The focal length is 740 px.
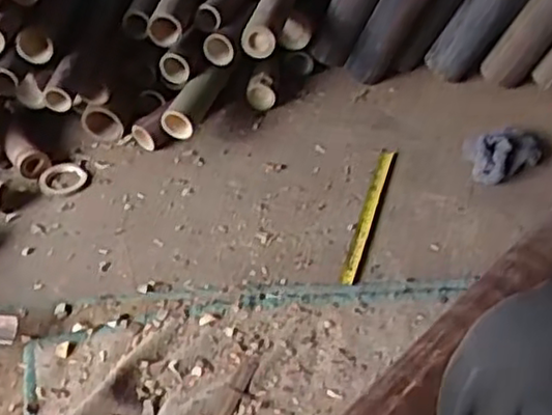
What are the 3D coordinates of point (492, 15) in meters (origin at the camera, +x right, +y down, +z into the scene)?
(0.353, -0.313, 1.212)

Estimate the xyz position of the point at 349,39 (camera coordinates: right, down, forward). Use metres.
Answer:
(0.131, -0.298, 1.316)

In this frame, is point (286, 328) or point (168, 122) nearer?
point (286, 328)

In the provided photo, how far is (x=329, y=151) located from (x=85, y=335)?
1.607 ft

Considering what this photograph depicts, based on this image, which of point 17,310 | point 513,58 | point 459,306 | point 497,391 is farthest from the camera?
point 513,58

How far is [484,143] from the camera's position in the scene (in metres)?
1.12

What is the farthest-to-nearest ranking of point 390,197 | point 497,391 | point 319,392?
point 390,197
point 319,392
point 497,391

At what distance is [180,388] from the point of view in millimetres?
876

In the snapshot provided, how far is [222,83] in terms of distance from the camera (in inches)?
48.53

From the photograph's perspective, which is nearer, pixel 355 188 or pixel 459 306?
pixel 459 306

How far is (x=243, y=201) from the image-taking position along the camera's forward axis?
112.2 centimetres

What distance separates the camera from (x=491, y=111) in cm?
126.1

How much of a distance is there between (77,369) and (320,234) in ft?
1.27

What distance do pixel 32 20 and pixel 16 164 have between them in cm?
23.1

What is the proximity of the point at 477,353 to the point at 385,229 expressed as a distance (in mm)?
679

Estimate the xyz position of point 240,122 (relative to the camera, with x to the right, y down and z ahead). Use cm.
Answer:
(-6.1, -14.5, 126.2)

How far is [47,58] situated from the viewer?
1.12 m

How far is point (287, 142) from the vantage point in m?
1.22

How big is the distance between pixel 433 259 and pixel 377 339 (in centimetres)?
16.0

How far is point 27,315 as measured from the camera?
98.8cm

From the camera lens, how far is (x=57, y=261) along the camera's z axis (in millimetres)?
1056

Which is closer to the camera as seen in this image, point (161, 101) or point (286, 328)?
point (286, 328)

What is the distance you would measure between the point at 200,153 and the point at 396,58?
0.38m
